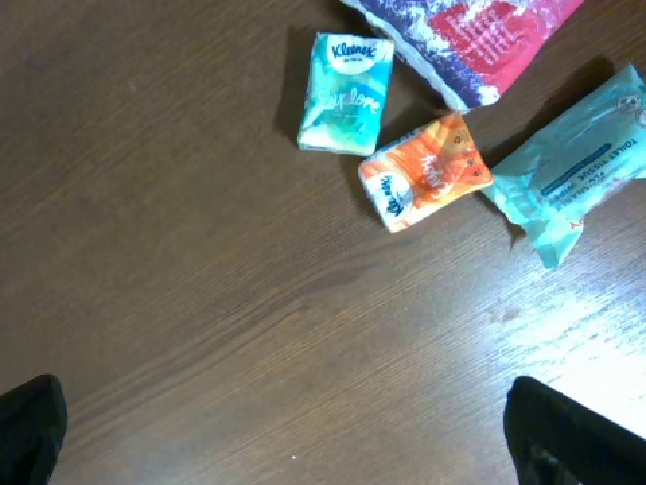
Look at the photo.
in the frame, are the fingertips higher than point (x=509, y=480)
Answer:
Yes.
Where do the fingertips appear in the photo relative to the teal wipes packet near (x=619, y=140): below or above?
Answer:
In the photo, the fingertips are below the teal wipes packet near (x=619, y=140).
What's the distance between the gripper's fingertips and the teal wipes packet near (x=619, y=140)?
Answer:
I'd put it at 11.5 inches.
